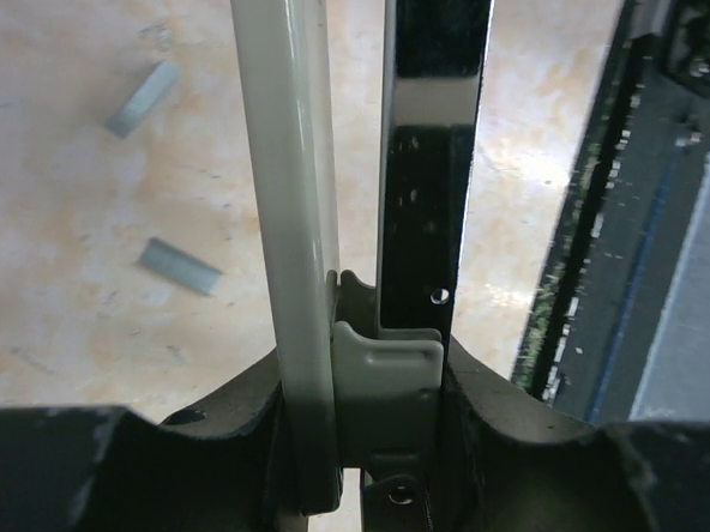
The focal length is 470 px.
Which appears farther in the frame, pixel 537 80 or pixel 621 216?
pixel 621 216

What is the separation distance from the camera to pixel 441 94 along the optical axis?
0.233 ft

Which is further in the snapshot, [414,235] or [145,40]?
[145,40]

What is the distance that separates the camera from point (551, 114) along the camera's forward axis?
30.3 cm

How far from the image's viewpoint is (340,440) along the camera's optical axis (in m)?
0.094

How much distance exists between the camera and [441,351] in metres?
0.088

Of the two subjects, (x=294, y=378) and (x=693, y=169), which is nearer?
(x=294, y=378)

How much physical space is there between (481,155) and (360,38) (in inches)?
3.95

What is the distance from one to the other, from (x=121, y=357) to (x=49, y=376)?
0.028m

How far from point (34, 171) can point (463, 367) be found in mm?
182

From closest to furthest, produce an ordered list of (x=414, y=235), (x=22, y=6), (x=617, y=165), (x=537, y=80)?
(x=414, y=235)
(x=22, y=6)
(x=537, y=80)
(x=617, y=165)

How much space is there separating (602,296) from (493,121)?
0.579ft

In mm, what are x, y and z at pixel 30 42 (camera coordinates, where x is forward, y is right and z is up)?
(178, -121, 84)

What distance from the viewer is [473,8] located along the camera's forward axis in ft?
0.217

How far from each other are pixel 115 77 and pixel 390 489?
187mm

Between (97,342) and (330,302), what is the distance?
0.547 ft

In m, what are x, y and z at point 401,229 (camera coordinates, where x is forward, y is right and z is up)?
(0.080, 0.008, 0.006)

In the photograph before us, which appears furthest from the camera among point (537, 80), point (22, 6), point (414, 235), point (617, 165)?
point (617, 165)

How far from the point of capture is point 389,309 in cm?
8.6

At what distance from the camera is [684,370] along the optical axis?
434 mm

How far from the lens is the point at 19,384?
197 millimetres

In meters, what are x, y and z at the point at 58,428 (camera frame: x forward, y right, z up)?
(0.035, -0.022, -0.012)

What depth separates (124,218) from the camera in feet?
0.667
